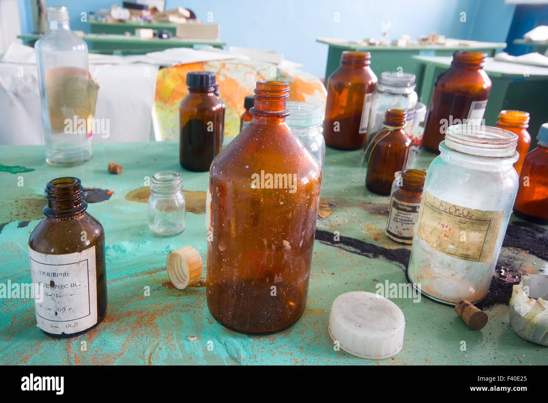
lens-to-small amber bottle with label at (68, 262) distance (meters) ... 0.37
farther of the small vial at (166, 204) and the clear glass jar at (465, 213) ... small vial
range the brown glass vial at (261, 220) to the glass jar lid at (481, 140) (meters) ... 0.17
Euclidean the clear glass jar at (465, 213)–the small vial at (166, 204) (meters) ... 0.27
